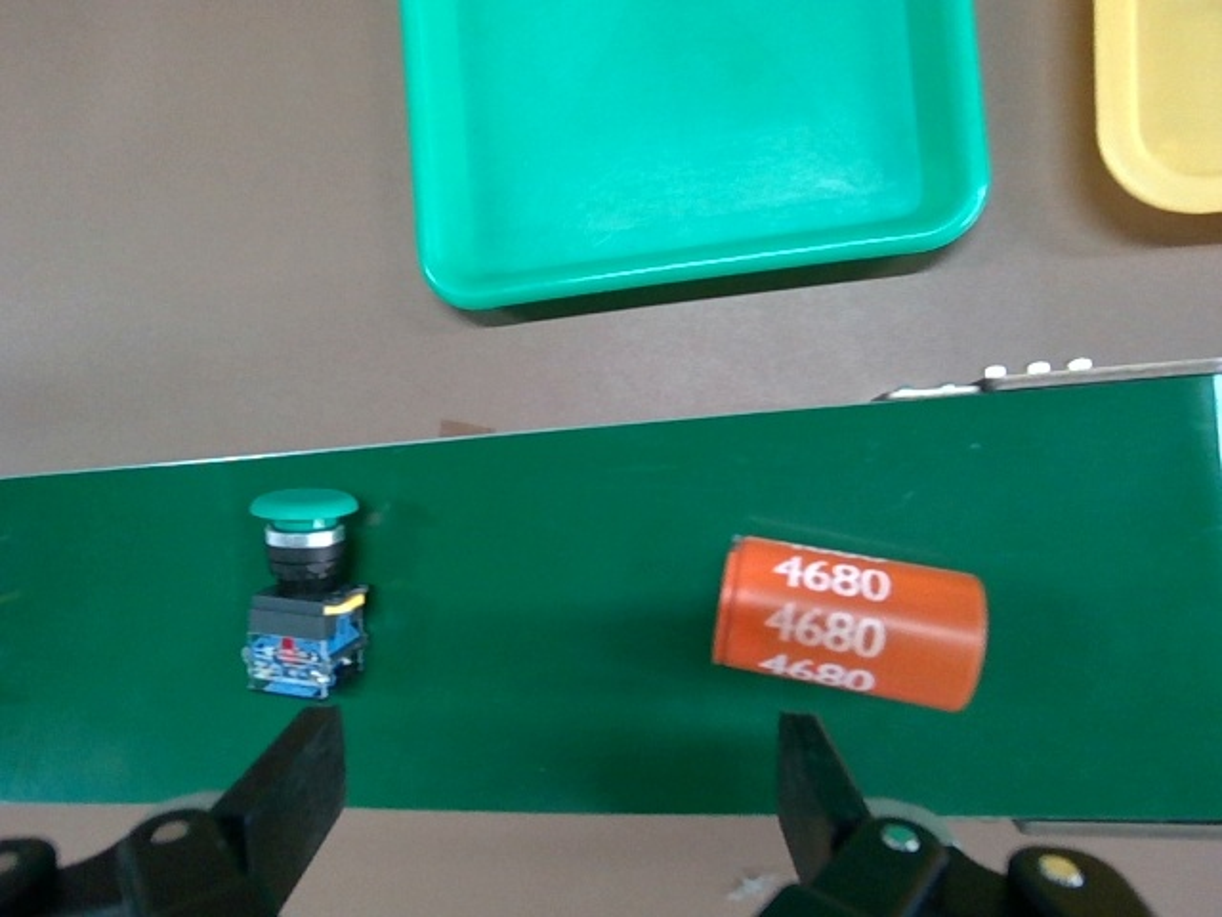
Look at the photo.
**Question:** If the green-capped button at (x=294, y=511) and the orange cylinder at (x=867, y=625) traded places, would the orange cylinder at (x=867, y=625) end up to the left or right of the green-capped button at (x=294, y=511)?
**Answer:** left

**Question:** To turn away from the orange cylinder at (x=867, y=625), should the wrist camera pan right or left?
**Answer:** left

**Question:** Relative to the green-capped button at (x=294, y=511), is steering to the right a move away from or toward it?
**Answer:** away from

